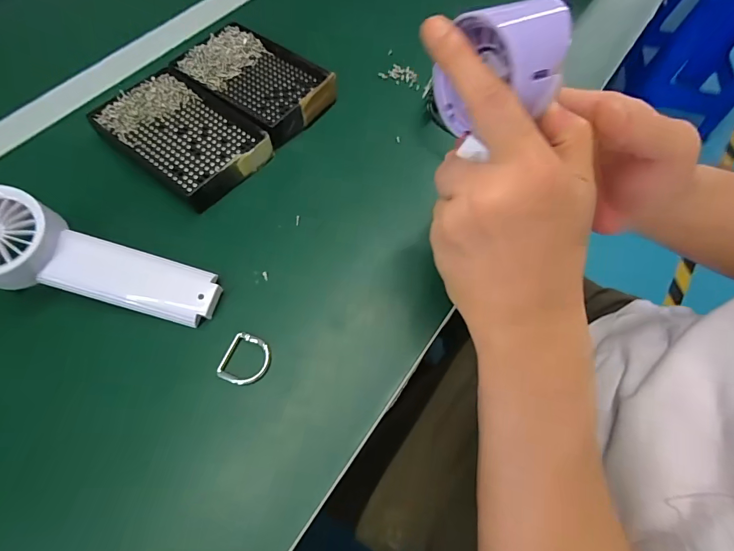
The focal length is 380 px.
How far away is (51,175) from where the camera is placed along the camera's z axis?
319 mm

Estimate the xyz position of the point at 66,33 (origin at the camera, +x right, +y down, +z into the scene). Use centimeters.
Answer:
(-35.2, -28.2, 44.3)

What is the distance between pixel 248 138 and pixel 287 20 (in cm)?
24.7

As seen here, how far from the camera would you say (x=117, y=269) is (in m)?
0.267

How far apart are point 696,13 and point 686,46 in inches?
5.07

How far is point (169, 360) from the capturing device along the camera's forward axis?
0.355 meters

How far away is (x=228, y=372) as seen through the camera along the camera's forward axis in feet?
0.845

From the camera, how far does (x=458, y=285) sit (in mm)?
223

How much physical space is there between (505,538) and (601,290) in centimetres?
33.0

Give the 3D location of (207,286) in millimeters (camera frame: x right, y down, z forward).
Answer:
(-113, 8, 270)

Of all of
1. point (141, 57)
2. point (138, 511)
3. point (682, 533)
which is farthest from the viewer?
point (141, 57)

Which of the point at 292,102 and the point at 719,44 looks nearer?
the point at 292,102

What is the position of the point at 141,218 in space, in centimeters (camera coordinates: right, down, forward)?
(-17.9, -4.5, 30.1)

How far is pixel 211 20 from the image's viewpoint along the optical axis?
44.0cm

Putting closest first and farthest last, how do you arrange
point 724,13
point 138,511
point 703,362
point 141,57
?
point 703,362
point 138,511
point 141,57
point 724,13

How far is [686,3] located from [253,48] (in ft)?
5.469

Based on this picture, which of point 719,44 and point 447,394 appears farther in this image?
point 719,44

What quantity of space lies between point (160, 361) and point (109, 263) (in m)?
0.121

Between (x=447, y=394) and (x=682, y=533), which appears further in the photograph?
(x=447, y=394)

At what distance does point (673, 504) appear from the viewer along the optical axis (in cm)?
24.3

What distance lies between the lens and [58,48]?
44.6 cm

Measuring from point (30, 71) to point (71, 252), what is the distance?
0.343 m

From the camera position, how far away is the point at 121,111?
336 mm
